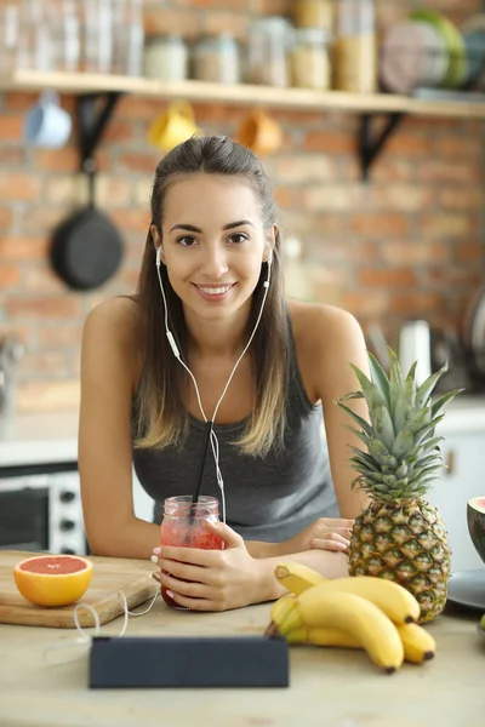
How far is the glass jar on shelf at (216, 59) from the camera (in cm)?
326.0
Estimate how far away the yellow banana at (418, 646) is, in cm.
119.1
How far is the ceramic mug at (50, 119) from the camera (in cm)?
304.5
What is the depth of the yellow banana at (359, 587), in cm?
122.6
